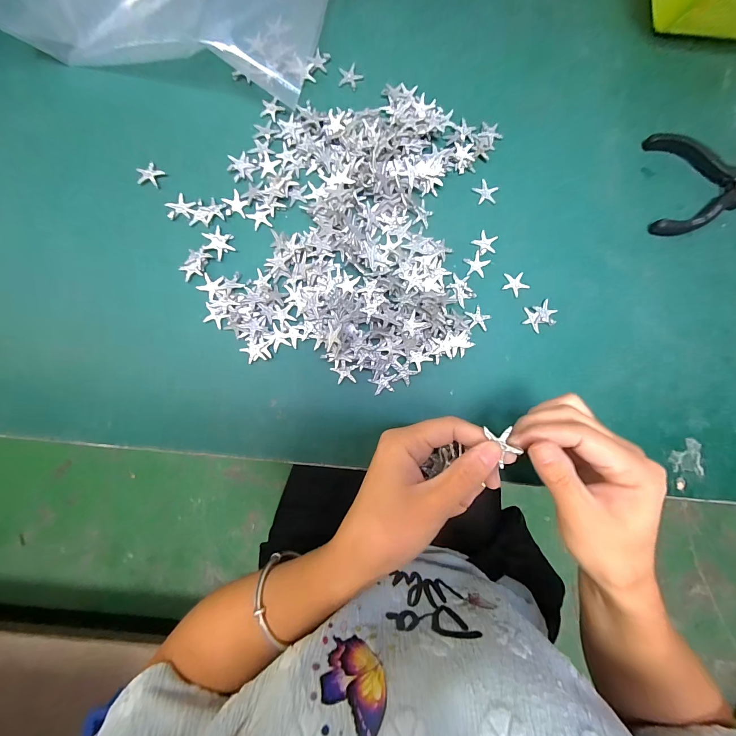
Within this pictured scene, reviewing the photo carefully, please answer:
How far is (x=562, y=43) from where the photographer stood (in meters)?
0.33

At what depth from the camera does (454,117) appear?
308 mm

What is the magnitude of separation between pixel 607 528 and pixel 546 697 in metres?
0.09

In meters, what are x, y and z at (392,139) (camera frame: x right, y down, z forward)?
(0.021, -0.200, 0.282)

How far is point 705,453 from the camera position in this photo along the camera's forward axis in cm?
29.3

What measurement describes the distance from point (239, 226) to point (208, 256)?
0.128ft

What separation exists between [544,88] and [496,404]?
320 millimetres

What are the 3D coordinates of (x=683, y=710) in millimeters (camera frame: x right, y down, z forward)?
(222, 241, 227)

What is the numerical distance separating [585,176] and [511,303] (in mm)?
152

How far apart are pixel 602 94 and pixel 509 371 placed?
0.30 m

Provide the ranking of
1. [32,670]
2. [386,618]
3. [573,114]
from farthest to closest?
[32,670], [573,114], [386,618]

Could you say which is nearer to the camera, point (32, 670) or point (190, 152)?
point (190, 152)

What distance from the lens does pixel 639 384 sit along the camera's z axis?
29.8cm

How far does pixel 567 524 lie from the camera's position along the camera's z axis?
188 millimetres

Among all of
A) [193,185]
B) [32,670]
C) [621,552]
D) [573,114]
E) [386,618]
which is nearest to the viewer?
[621,552]

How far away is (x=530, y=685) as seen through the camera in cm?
17.5

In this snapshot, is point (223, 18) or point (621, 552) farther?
point (223, 18)

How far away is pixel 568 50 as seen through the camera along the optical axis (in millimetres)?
328

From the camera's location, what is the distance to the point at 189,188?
0.28 metres

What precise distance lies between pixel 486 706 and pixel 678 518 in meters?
1.29

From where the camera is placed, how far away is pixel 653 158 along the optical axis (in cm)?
32.1

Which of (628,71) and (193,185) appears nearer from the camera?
(193,185)

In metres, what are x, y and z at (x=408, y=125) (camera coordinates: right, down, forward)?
(0.036, -0.215, 0.285)
